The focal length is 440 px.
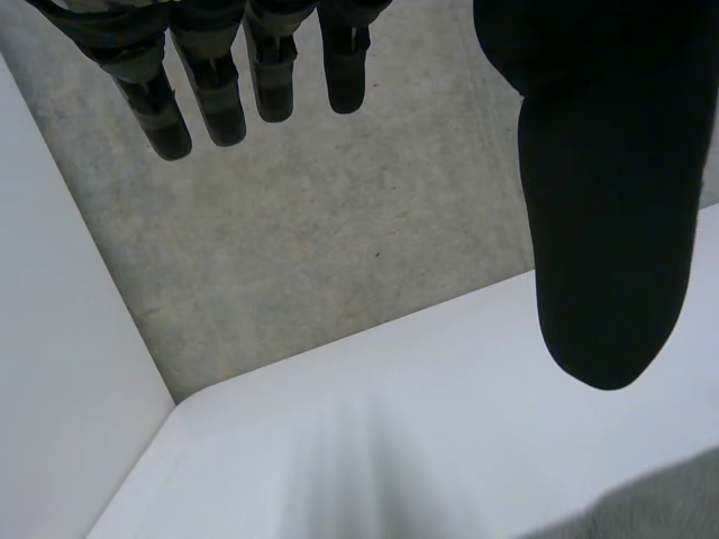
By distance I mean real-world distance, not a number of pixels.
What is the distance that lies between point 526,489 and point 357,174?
0.437 metres

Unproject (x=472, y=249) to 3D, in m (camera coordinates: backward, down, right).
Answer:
(-0.644, -0.034, 0.163)

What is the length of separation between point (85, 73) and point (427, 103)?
45.0cm

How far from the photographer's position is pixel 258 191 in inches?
24.04

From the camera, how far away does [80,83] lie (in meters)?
0.570

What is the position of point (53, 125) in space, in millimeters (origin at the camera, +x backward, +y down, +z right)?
(-578, -196, -406)

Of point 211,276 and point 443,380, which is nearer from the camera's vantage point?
point 443,380

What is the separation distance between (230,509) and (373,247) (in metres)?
0.375

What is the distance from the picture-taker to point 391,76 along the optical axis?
1.928 feet

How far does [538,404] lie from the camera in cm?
38.4

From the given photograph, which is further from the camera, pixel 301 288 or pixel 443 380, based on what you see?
pixel 301 288

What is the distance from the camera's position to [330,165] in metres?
0.609

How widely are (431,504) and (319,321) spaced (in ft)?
1.192

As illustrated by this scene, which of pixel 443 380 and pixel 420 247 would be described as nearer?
pixel 443 380

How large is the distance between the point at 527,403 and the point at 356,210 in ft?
1.137

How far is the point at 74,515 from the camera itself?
409mm

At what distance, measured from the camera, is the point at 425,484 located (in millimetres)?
345

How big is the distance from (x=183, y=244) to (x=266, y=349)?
19.4 cm

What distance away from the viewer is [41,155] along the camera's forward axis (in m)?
0.558

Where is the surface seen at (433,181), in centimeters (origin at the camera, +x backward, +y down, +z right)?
(-62.1, -13.0, 10.2)

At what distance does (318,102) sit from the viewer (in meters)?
0.590
